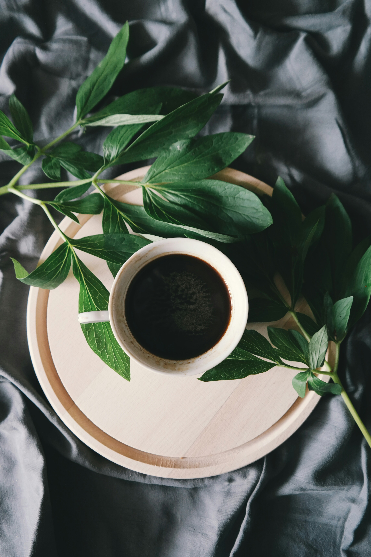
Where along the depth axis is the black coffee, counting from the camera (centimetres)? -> 32.2 cm
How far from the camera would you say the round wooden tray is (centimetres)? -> 33.7 cm
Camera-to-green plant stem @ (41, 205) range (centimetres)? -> 32.6 cm
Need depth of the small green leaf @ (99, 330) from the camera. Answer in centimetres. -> 31.6 cm
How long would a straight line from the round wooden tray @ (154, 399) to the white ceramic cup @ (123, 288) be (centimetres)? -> 8.8 cm
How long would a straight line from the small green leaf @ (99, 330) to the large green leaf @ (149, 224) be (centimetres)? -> 7.9 cm
